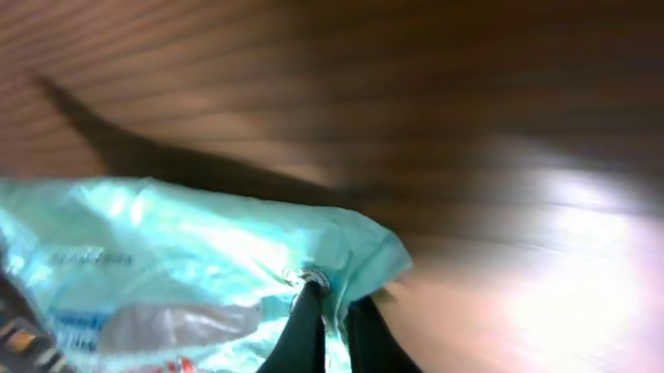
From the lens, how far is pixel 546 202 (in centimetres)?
6.5

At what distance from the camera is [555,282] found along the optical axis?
0.248 ft

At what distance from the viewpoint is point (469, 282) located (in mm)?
88

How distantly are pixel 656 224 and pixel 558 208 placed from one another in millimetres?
15

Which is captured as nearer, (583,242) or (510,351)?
(583,242)

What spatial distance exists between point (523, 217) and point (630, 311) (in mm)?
32

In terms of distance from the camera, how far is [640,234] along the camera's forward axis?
0.06m

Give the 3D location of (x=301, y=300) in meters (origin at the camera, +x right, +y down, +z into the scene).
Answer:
(-0.007, 0.028, 0.080)

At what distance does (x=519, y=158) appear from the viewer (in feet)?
0.21

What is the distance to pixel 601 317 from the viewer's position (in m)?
0.08

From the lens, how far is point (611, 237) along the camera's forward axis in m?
0.06

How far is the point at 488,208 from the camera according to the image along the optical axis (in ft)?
0.24

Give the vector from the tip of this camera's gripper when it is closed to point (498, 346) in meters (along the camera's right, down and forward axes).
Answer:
(0.050, 0.013, 0.004)

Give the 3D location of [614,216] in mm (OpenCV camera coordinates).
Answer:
(52, 6, 61)

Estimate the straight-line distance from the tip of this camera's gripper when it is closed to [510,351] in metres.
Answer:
0.06

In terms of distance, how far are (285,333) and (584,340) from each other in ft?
0.24

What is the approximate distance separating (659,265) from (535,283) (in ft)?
0.07

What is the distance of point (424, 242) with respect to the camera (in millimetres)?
87

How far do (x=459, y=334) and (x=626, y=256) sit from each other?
5.3 centimetres

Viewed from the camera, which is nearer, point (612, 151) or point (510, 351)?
point (612, 151)

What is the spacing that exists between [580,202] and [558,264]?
0.057 feet

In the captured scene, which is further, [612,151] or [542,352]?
[542,352]

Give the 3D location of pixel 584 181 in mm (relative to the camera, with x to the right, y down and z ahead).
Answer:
(46, -1, 60)
